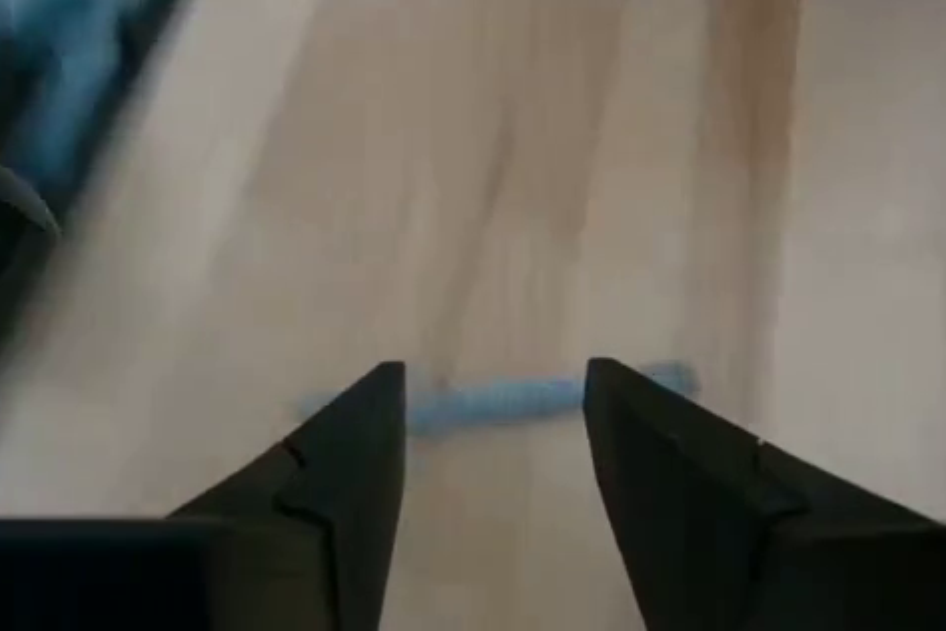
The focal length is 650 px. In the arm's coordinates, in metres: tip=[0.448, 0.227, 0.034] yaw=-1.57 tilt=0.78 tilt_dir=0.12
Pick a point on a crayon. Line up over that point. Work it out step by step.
Crayon: at (519, 402)
Where the gripper would land: (499, 428)
Error right in the picture ≈ 0.005 m
Error up in the picture ≈ 0.006 m
Picture right, in the arm's axes = (cos(yaw), sin(yaw)) = (cos(-1.57), sin(-1.57)) = (0.001, -1.000)
Picture up, in the arm's axes = (-sin(yaw), cos(yaw)) = (1.000, 0.001)
Move = error right · picture right + error up · picture up = 0.005 · (0.001, -1.000) + 0.006 · (1.000, 0.001) = (0.006, -0.005) m
Goal = tip + move = (0.448, 0.227) + (0.006, -0.005) = (0.454, 0.222) m
Distance to move = √(0.006² + (-0.005)²) = 0.008 m
Lined up already (within 0.02 m)? 0.008 < 0.02, so yes
